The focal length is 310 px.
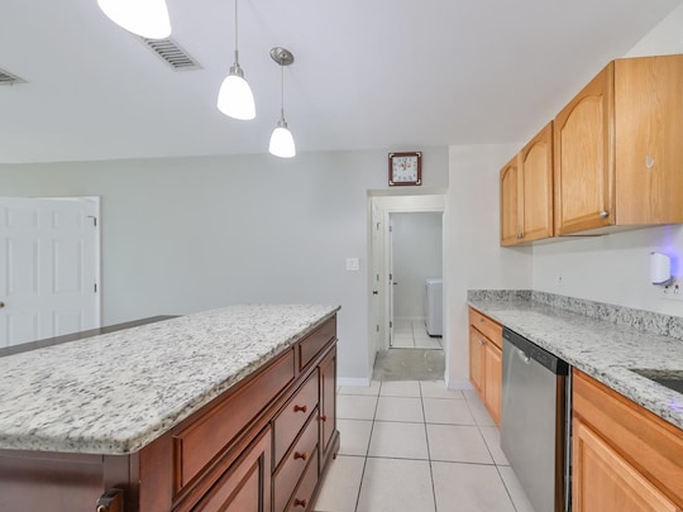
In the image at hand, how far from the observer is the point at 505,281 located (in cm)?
290

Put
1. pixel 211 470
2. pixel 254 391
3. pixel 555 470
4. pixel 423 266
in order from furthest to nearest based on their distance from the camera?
pixel 423 266 → pixel 555 470 → pixel 254 391 → pixel 211 470

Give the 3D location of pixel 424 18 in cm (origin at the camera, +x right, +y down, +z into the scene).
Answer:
(39, -110, 140)

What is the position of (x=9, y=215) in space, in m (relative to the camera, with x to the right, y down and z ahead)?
(-3.23, -0.40, 3.13)

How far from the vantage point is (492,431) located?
2.22 m

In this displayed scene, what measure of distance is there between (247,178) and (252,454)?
9.32ft

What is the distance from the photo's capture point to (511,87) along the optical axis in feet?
6.42

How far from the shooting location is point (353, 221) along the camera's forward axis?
313 centimetres

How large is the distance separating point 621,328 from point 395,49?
1901 mm

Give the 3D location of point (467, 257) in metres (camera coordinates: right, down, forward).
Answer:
(1.22, 0.01, 2.96)

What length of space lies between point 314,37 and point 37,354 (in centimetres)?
170

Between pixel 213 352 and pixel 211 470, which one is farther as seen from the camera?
pixel 213 352

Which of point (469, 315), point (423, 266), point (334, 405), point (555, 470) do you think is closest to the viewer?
point (555, 470)

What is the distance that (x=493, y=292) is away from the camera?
114 inches

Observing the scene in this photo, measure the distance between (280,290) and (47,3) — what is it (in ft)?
8.11

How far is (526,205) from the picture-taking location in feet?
7.45

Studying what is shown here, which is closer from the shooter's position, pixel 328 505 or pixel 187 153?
pixel 328 505

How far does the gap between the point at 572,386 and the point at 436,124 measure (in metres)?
2.05

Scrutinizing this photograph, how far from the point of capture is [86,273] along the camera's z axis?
11.4ft

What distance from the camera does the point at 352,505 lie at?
161cm

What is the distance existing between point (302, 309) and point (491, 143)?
7.83ft

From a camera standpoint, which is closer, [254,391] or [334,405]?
[254,391]

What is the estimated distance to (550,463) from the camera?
132cm
